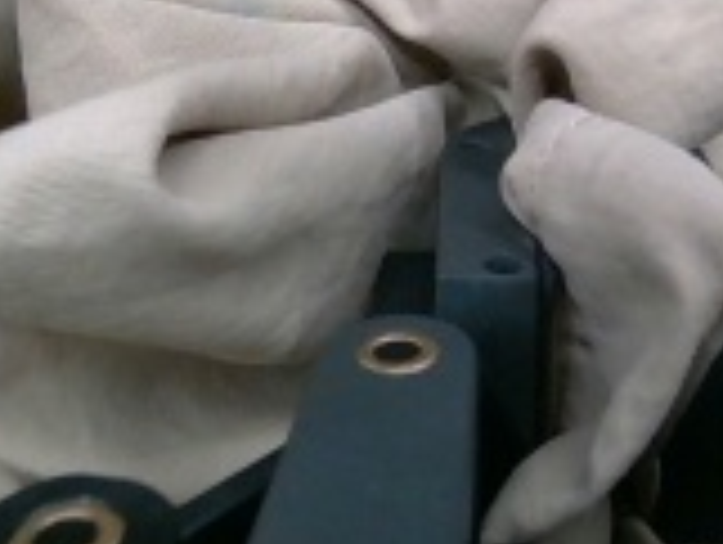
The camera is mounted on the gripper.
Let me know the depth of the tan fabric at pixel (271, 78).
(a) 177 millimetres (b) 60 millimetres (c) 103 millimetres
c
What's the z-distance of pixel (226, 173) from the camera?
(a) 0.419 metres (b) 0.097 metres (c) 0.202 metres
b
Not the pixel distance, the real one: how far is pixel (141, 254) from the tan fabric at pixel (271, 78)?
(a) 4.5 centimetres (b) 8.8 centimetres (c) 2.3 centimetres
c
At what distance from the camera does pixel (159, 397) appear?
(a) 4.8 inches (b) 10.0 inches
a
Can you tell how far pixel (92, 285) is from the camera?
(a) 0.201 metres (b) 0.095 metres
b
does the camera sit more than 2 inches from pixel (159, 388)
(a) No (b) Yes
b
